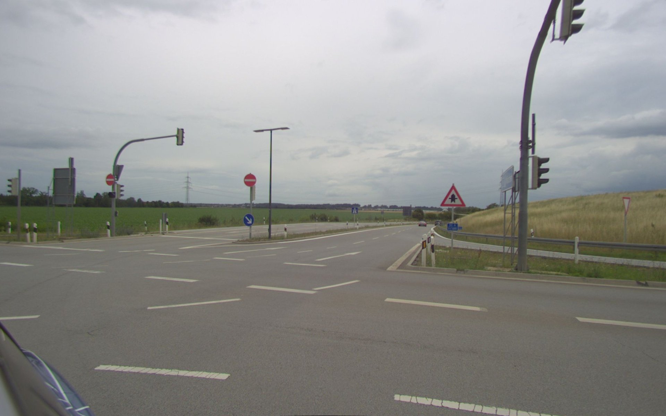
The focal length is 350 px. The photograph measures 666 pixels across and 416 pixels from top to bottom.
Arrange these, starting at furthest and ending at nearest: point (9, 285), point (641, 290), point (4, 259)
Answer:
point (4, 259)
point (641, 290)
point (9, 285)

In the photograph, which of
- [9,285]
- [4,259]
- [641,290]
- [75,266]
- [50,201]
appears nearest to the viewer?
[9,285]

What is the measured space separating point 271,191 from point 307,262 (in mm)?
11238

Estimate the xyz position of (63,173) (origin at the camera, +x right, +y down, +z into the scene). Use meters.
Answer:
(-17.45, -2.13, 22.82)

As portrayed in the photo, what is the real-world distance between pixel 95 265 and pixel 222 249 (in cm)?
620

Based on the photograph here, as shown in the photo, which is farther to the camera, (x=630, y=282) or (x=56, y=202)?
(x=56, y=202)

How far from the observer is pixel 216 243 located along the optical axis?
20.7 m

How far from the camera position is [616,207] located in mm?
38090

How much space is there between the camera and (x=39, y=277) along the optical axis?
8.16m

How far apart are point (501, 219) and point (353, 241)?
32063 mm

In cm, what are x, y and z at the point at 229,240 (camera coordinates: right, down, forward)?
(-660, 218, 2321)

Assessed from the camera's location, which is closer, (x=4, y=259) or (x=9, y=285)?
(x=9, y=285)

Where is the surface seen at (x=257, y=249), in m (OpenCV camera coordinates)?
(-3.51, 2.04, 17.21)

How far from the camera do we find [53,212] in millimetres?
22936

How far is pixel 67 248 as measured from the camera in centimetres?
1582

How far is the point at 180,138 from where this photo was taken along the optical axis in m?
21.6

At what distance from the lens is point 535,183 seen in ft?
33.0

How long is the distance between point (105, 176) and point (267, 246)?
12.2m

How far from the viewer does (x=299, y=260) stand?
1251 centimetres

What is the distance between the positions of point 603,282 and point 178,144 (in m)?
21.4

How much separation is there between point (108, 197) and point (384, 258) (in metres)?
18.6

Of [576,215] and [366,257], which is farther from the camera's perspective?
[576,215]

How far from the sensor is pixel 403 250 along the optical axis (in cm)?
1828
